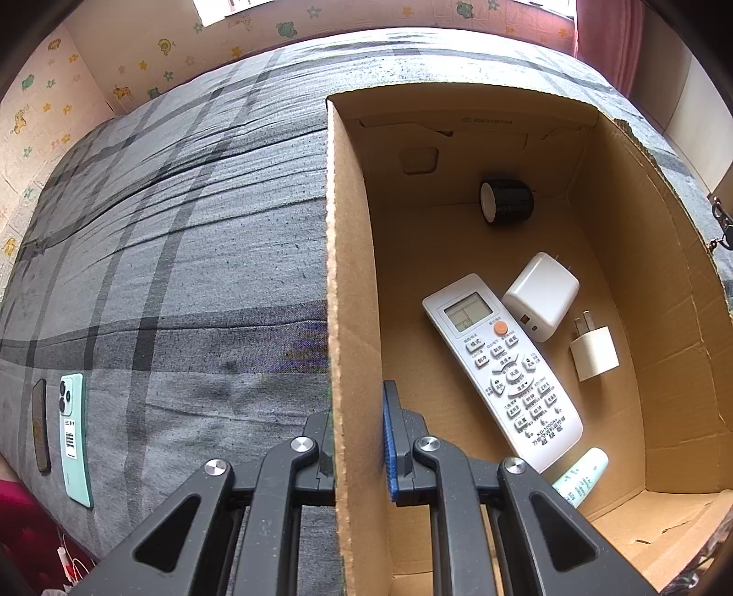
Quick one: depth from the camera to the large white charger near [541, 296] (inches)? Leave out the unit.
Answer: 6.1
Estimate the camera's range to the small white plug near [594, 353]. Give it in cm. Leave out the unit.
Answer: 13.7
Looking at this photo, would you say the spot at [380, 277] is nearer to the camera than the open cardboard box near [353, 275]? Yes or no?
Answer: no
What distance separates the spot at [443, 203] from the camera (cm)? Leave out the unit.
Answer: 22.4
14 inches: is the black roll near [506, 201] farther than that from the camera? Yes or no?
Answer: no
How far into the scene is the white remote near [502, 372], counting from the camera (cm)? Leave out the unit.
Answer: 15.0
